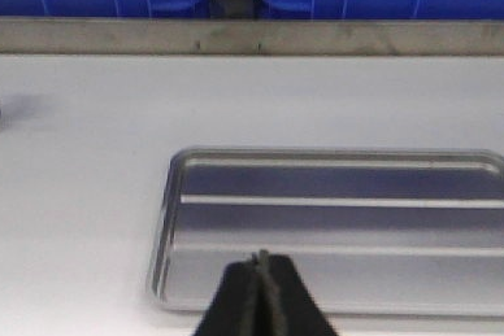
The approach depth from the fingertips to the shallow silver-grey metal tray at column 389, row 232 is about 25.5 centimeters.
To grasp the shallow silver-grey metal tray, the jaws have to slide right.
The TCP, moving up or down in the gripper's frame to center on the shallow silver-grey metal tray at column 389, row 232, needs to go 12.8 centimeters down.
